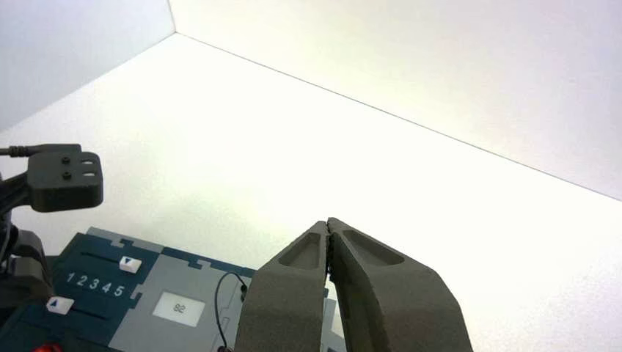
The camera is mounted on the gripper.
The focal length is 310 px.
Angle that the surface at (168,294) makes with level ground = 1°
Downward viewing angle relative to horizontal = 52°
